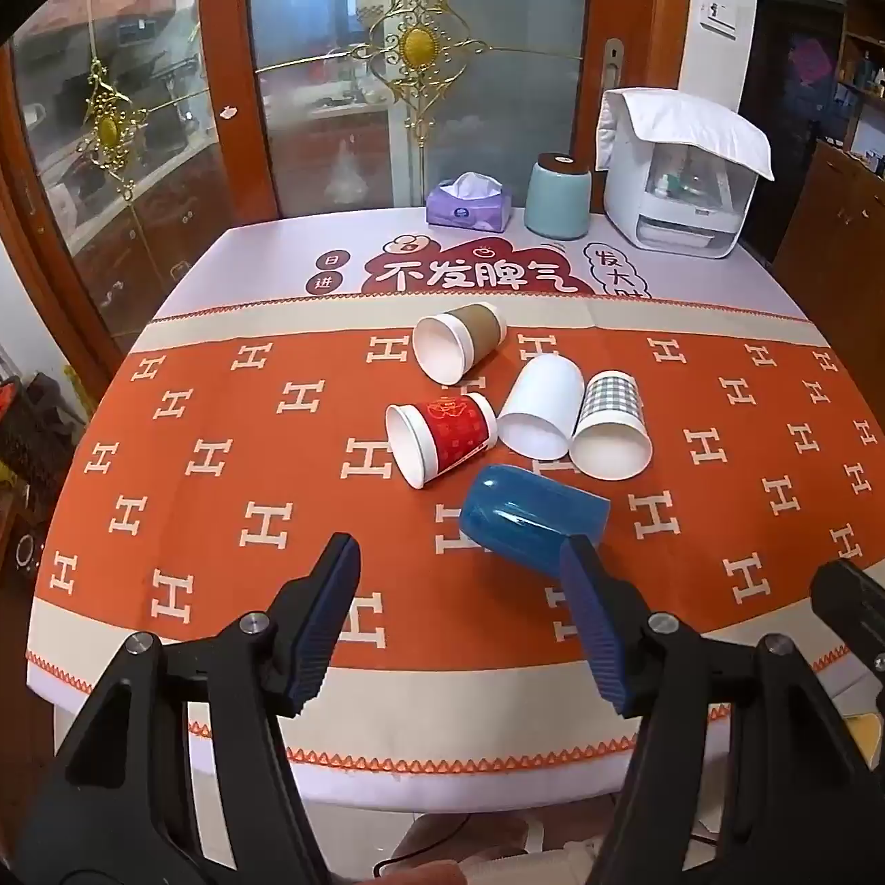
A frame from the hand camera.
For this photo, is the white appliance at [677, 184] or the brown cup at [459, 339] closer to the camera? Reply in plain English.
In the depth comparison of the white appliance at [677, 184] and the brown cup at [459, 339], the closer one is the brown cup.
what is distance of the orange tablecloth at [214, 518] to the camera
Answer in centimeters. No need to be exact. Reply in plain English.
In camera coordinates, the orange tablecloth at [214, 518] has a depth of 34 cm.
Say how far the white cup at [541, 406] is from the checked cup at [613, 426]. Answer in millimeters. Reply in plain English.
The straight-line distance between the white cup at [541, 406] and the checked cup at [613, 426] is 66 mm.
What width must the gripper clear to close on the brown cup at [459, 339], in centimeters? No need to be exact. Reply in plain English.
Width-wise, the brown cup at [459, 339] comes in at 7 cm.
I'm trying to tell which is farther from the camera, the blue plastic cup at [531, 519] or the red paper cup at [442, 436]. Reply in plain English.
Of the blue plastic cup at [531, 519] and the red paper cup at [442, 436], the one sitting further away is the red paper cup.
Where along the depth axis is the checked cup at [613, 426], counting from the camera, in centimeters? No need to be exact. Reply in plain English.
The checked cup at [613, 426] lies at roughly 35 cm from the camera.
